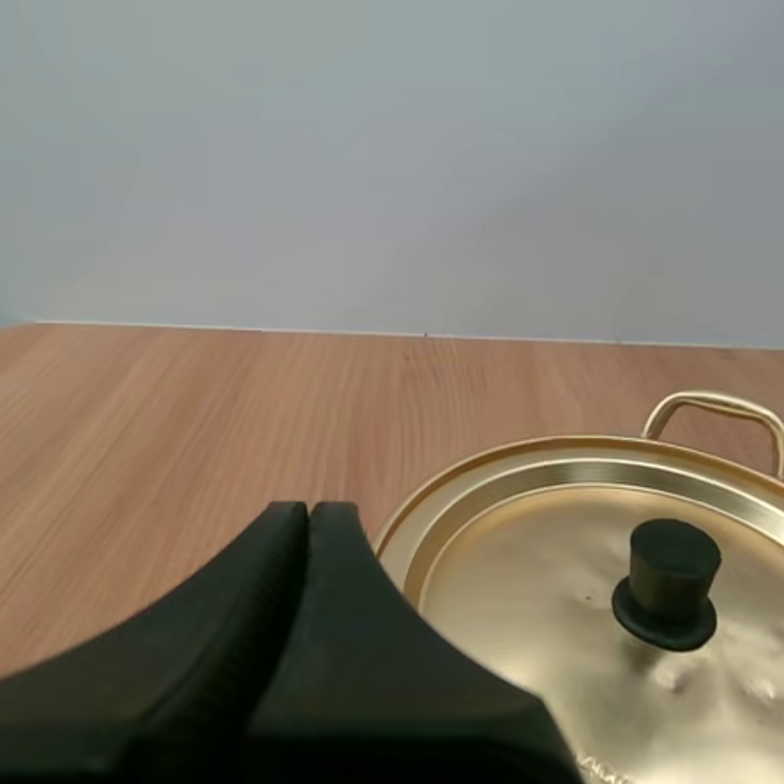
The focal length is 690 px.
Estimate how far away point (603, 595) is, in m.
0.197
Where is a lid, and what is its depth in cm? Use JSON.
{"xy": [705, 625], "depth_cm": 18.1}
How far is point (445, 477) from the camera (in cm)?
24.3
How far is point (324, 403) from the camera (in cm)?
42.6
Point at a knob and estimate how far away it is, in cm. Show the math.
Pixel: (663, 606)
Endpoints: (662, 646), (671, 519)
Size in pixels = √((671 - 662)² + (646 - 519)²) = 127 px
True size ≈ 3.3 cm
Distance from the camera = focal length · true size / size in pixels = 690 · 3.3 / 127 = 17.9 cm
